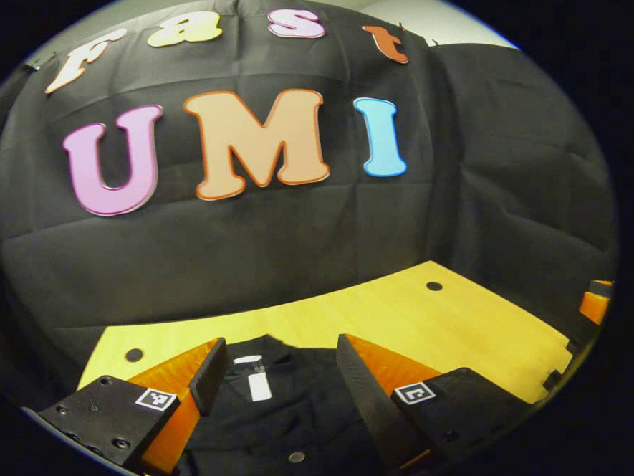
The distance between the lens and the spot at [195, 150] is 417 mm.
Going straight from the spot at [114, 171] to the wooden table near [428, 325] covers 849 mm.
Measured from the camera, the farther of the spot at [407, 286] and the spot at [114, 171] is the spot at [407, 286].
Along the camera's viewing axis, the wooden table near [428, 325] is 449 mm out.
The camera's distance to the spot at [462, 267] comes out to 685 mm.
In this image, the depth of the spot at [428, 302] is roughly 540 mm.
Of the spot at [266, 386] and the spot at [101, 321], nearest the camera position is the spot at [266, 386].
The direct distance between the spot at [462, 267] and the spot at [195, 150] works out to 896 mm.
